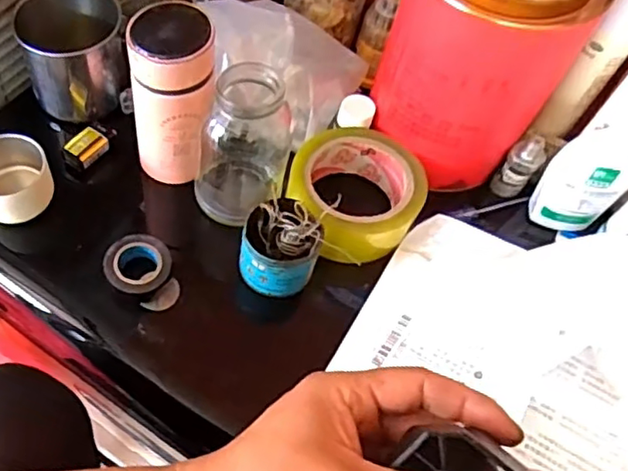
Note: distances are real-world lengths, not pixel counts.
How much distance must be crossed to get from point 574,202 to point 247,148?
25.9cm

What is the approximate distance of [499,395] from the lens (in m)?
0.45

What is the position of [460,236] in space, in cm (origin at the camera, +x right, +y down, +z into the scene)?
(10.8, 0.2, 51.2)

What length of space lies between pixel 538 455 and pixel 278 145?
0.915 feet

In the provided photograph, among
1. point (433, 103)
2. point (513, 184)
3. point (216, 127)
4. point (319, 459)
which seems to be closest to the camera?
point (319, 459)

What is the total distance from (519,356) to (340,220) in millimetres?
156

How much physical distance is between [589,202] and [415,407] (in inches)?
11.82

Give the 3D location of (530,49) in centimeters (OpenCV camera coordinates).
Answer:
(13.6, -12.1, 45.1)

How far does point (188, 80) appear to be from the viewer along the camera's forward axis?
1.426 ft

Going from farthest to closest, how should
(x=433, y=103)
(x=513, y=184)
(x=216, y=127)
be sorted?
1. (x=513, y=184)
2. (x=433, y=103)
3. (x=216, y=127)

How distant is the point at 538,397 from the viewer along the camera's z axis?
45.3 cm

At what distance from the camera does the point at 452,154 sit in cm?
51.9

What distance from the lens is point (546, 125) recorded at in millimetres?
564

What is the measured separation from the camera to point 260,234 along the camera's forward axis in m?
0.47

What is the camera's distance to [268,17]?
1.762 feet

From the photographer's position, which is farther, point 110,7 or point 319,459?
point 110,7

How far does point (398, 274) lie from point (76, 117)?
0.32 metres

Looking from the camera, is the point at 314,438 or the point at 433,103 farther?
the point at 433,103

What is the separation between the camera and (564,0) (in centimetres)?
44.4

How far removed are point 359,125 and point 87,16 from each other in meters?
0.26

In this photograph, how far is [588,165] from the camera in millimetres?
506

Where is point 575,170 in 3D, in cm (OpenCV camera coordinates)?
(18.7, -4.7, 51.2)
